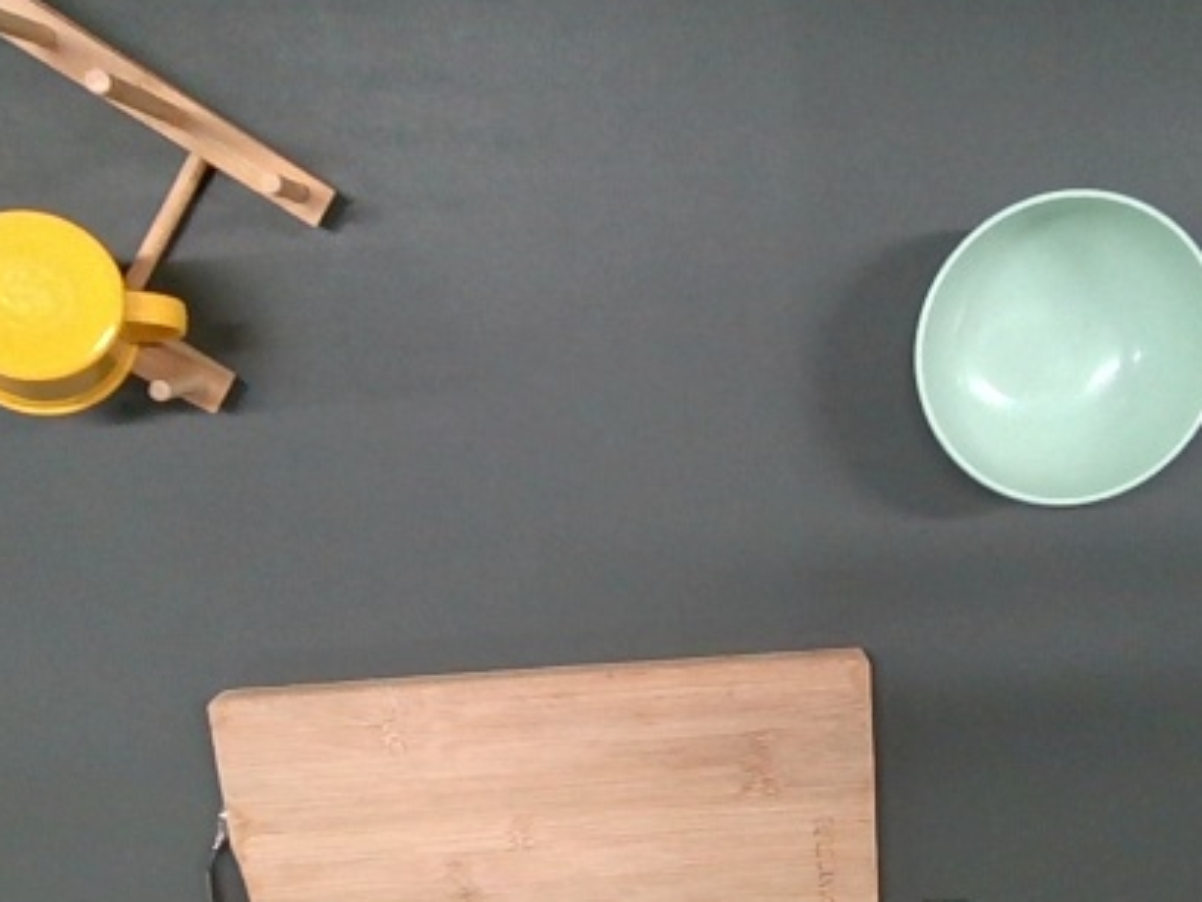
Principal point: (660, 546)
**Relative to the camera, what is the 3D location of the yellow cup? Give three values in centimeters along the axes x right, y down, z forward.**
[-23.9, -9.0, 43.8]

